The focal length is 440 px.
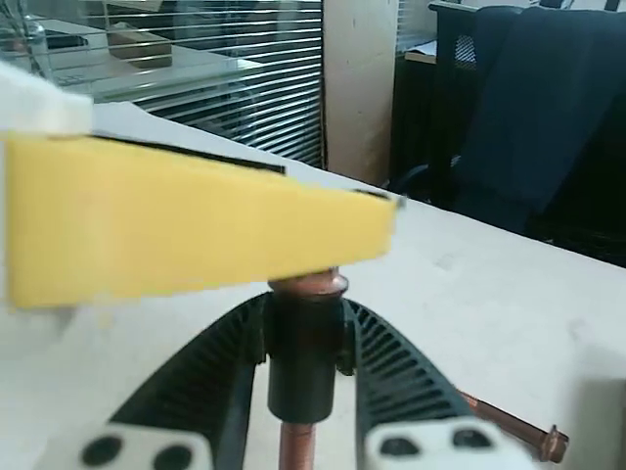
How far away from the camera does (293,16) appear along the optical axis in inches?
45.24

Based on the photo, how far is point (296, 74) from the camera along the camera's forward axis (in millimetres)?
1221

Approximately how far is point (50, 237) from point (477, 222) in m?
0.444

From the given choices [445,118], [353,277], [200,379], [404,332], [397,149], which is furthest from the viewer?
[397,149]

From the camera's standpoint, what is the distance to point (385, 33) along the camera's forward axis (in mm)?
1470

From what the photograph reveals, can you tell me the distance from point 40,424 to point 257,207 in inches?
8.78

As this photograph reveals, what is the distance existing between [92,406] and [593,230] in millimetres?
625

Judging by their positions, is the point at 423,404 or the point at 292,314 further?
the point at 292,314

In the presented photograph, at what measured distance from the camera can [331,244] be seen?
0.109 meters

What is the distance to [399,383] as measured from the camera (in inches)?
3.70

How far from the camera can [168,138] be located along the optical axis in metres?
0.592

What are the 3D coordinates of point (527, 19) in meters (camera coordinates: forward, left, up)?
(0.436, -0.202, 0.213)

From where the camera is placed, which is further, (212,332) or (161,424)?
(212,332)

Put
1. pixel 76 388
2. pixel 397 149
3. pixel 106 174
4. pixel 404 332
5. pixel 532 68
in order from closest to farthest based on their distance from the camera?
pixel 106 174, pixel 76 388, pixel 404 332, pixel 532 68, pixel 397 149

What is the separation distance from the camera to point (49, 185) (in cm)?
6.5

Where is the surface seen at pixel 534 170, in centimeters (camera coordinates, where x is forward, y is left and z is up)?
(46.1, -22.1, 6.7)

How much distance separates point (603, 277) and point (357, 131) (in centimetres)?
120.5

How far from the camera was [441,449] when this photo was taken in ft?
0.243

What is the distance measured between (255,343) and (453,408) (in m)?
0.052

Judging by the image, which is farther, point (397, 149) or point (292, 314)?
point (397, 149)

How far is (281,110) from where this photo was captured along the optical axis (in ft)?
3.998

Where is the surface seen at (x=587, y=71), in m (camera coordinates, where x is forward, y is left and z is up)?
(0.415, -0.248, 0.153)

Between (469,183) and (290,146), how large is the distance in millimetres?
842
